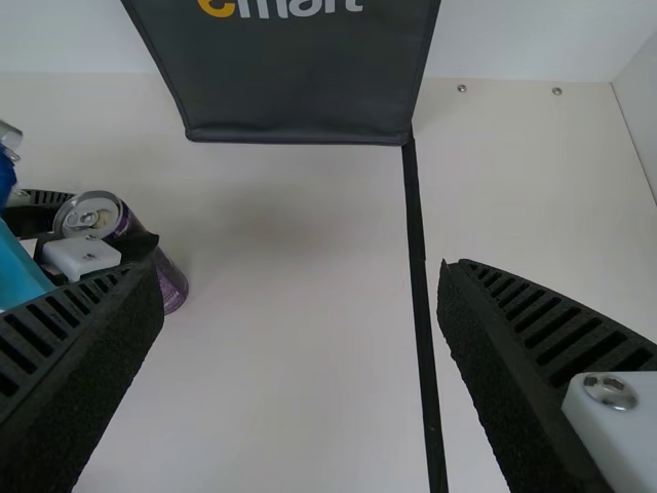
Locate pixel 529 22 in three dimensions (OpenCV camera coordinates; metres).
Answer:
(0.257, -0.288, 0.513)

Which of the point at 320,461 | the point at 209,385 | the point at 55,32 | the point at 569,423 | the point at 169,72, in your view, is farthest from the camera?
the point at 55,32

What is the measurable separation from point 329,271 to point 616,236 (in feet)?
1.16

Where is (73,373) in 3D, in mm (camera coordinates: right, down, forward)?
(-46, 23, 72)

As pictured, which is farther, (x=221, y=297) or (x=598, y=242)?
(x=598, y=242)

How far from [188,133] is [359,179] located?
23.6 cm

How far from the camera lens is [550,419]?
0.06 m

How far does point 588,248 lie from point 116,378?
1.746 ft

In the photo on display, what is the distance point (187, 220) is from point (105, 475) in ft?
0.90

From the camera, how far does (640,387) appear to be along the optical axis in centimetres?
6.2

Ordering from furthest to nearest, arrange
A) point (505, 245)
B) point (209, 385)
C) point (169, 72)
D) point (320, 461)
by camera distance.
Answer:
point (505, 245) > point (169, 72) > point (209, 385) > point (320, 461)

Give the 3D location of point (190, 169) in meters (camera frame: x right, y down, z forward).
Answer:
(-0.180, -0.098, 0.521)

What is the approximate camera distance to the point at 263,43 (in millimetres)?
404

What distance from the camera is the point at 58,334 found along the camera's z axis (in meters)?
0.08

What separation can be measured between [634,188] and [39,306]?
634mm

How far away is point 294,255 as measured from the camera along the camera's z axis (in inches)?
18.59

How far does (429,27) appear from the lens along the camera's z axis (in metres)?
0.40

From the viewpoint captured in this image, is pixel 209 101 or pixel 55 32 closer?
pixel 209 101

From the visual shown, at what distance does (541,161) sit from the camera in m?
0.53

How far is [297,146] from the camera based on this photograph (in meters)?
0.54

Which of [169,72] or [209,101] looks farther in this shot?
[209,101]

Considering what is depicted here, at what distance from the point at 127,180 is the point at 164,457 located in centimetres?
33.1

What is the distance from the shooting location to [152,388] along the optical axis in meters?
0.41
